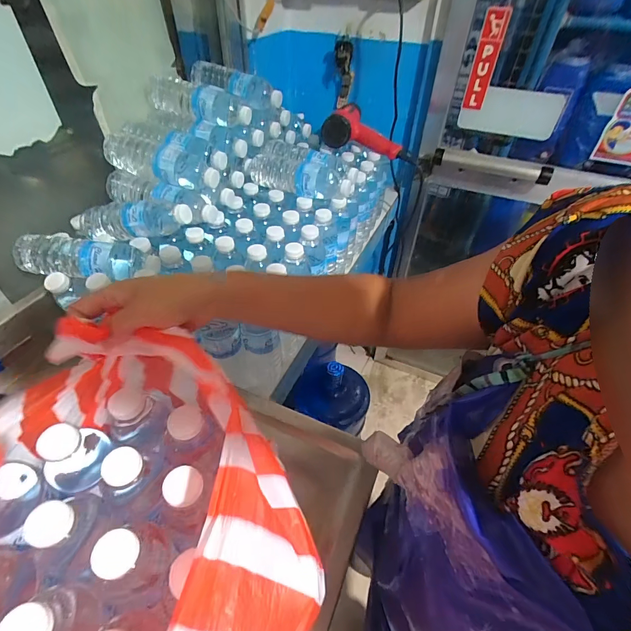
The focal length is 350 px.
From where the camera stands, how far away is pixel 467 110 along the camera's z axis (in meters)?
0.912

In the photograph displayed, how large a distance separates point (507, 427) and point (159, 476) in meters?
0.336

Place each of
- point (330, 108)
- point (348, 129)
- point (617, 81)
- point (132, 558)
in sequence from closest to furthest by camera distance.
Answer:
point (132, 558) < point (348, 129) < point (330, 108) < point (617, 81)

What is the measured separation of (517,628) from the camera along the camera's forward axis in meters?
0.182

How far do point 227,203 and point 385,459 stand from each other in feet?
1.806

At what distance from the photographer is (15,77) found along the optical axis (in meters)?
0.516

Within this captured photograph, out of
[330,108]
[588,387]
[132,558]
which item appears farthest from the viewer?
[330,108]

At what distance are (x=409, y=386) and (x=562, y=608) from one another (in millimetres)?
1473

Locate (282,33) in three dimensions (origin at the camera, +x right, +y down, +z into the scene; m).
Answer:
(-0.091, -0.787, 0.979)

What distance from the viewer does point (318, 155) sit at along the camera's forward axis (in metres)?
0.712

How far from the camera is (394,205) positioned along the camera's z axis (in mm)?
1134

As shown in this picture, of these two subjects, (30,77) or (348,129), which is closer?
(30,77)

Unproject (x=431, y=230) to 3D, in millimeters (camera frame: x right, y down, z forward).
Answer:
(676, -497, 2050)

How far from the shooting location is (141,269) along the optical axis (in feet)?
1.770

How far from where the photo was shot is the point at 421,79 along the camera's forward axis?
92.7cm

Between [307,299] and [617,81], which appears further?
[617,81]

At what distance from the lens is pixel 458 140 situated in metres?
1.671

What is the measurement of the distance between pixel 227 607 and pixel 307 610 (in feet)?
0.241

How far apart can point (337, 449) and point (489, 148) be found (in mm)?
1550

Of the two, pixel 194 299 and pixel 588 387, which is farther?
pixel 194 299

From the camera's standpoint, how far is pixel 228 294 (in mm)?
335

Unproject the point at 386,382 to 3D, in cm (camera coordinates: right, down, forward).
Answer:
(32.0, 29.9, 157.3)

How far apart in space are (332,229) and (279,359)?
0.288 meters
